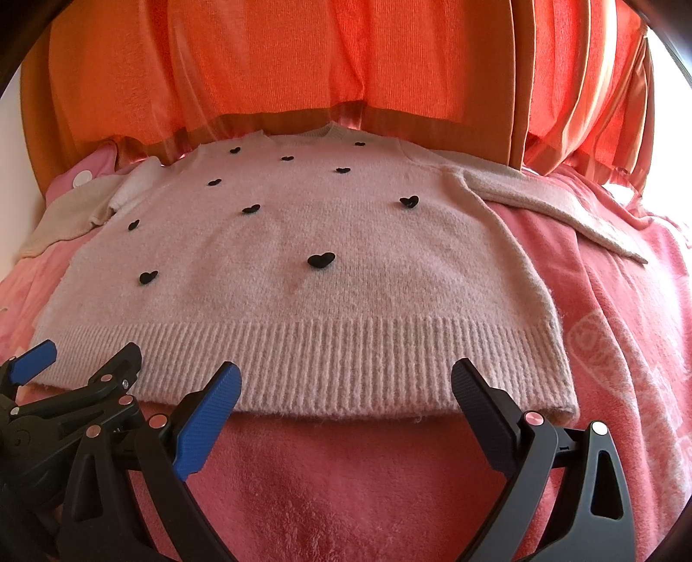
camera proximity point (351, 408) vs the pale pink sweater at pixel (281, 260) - point (351, 408)
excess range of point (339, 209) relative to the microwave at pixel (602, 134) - can't see any microwave
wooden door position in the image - wooden door not visible
